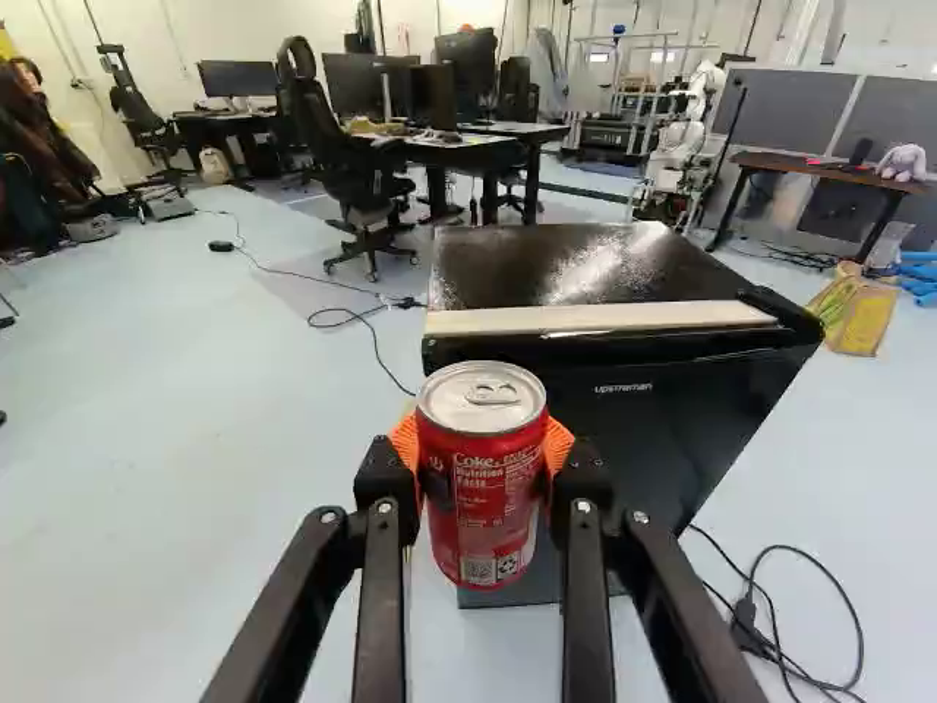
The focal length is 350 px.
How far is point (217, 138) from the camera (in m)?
4.40
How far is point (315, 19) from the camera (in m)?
4.52
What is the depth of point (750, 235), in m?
2.95
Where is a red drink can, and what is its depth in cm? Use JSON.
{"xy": [483, 416], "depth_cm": 14.1}
